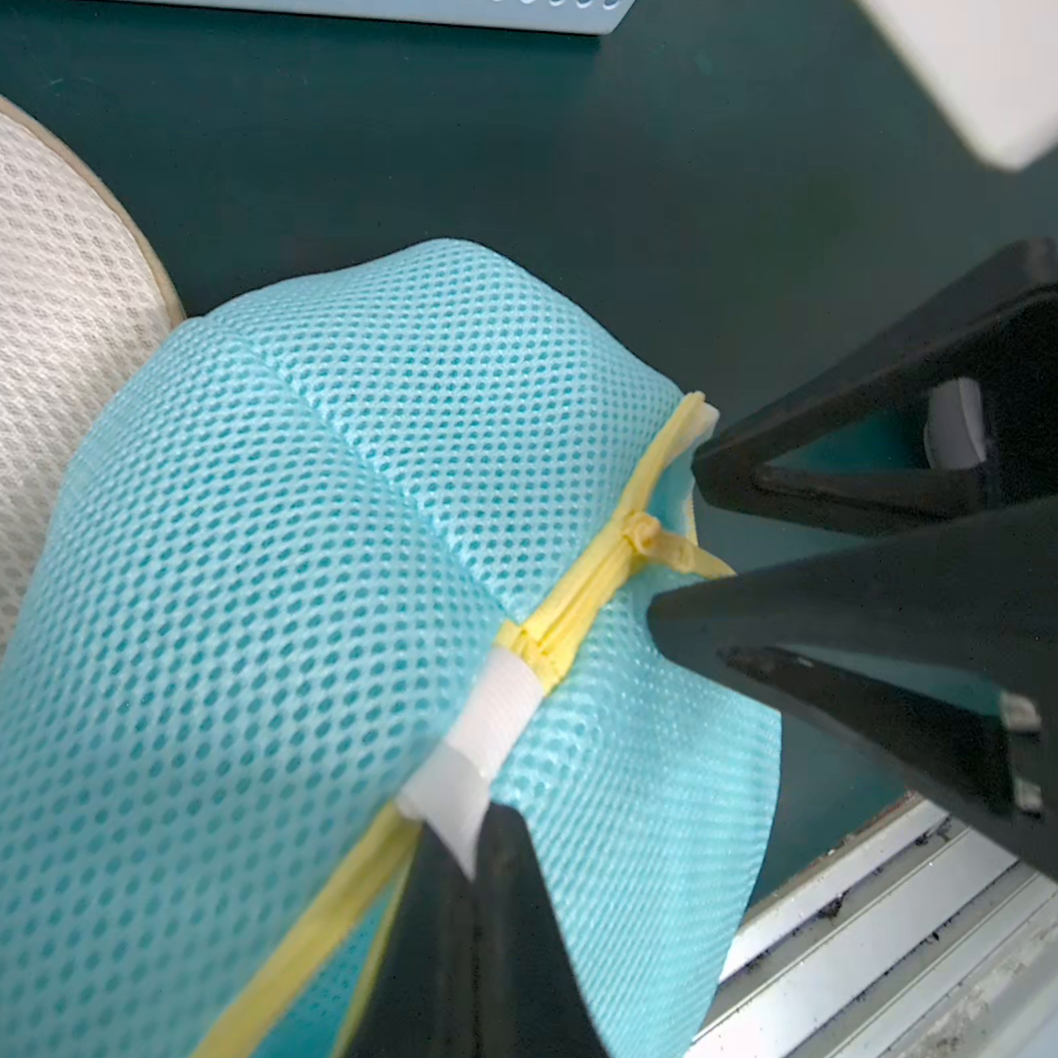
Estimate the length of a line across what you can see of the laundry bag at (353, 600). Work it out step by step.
Actual size ~ 11.8 cm
Edges: (353, 268), (353, 997)
Apparent size = 997 - 268 = 729 px
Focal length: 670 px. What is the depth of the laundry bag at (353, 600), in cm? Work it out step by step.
Distance from the camera = focal length * actual size / apparent size = 670 * 11.8 / 729 = 10.8 cm
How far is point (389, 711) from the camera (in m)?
0.097
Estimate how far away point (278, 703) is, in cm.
9.8
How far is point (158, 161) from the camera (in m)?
0.230
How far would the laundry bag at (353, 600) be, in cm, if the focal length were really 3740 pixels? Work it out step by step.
Distance from the camera = focal length * actual size / apparent size = 3740 * 11.8 / 729 = 60.5 cm
